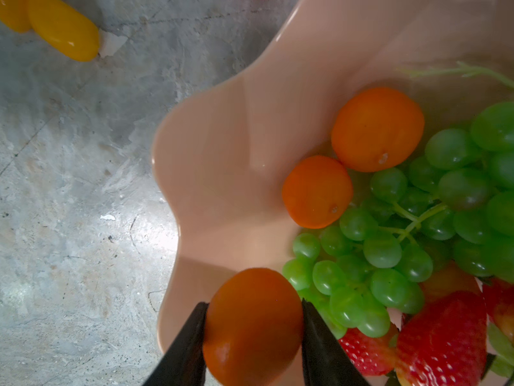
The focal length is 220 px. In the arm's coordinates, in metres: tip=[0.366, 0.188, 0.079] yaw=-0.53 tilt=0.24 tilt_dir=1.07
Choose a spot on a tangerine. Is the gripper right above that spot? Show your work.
Tangerine: pixel (253, 330)
Spot straight below the gripper: (250, 314)
Offset right in the image ~ 0.001 m
Offset up in the image ~ 0.010 m (measured in the arm's xy plane; from this camera angle, the point appears below the landing spot)
Image right, in the arm's axes = (cos(yaw), sin(yaw)) = (cos(-0.53), sin(-0.53)) = (0.863, -0.506)
Image up, in the arm's axes = (-sin(yaw), cos(yaw)) = (0.506, 0.863)
Move = offset right * image right + offset up * image up = 0.001 * (0.863, -0.506) + 0.010 * (0.506, 0.863) = (0.006, 0.008) m
Target = tip + move = (0.366, 0.188) + (0.006, 0.008) = (0.372, 0.196) m
Distance to move = sqrt(0.006**2 + 0.008**2) = 0.010 m
Lined up (within 0.02 m)? 0.010 < 0.02, so yes
